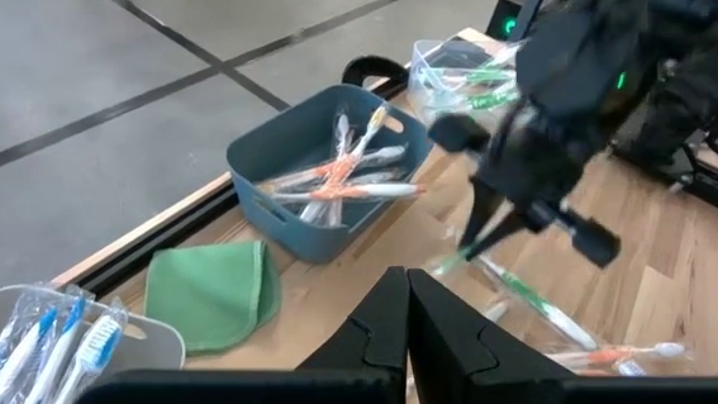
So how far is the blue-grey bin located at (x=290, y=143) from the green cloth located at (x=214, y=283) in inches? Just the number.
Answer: 7
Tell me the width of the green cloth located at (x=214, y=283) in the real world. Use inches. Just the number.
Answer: 4
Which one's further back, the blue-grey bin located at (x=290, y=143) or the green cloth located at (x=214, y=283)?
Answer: blue-grey bin
